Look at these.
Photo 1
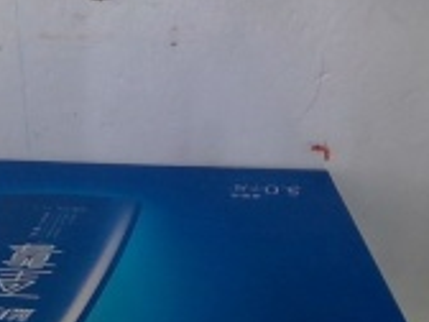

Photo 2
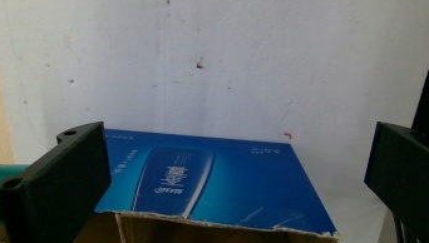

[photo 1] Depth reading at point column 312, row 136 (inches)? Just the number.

11.2

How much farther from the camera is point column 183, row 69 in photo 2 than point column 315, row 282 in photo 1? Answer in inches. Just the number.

4.8

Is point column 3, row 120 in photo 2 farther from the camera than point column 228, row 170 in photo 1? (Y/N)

Y

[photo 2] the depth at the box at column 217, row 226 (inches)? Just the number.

7.2

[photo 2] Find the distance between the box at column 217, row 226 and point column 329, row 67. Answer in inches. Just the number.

8.7

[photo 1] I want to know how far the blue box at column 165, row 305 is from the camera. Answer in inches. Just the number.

6.9

